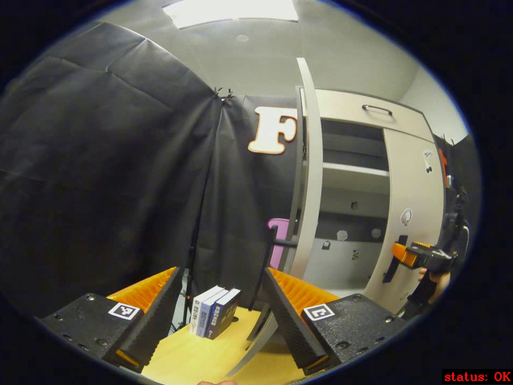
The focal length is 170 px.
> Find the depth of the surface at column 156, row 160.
About 44.4cm
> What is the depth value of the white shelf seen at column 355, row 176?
About 44.4cm
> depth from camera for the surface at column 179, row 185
About 56.3cm
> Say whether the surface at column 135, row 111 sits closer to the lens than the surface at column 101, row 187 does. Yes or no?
No
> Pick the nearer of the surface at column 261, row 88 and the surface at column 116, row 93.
The surface at column 116, row 93
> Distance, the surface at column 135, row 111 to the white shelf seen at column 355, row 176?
About 65.4cm
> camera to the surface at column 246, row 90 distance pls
About 143.7cm
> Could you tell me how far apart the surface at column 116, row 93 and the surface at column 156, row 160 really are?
About 27.1cm
